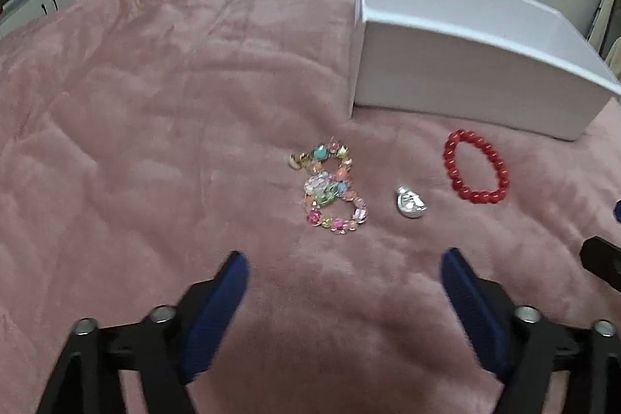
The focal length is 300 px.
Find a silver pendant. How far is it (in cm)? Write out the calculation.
Location: (410, 204)
Endpoints: (396, 190), (421, 215)
Span in the image = √((421 − 396)² + (215 − 190)²) = 35 px
Real span ≈ 2.7 cm
Depth = focal length × real span ÷ span in the image = 300 × 2.7 ÷ 35 = 23.1 cm
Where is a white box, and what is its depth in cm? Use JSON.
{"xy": [443, 42], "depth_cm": 20.1}
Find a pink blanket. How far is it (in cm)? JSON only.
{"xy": [122, 140], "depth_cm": 22.7}
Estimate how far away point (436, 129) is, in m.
0.263
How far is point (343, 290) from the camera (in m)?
0.184
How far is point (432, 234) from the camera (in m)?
0.212
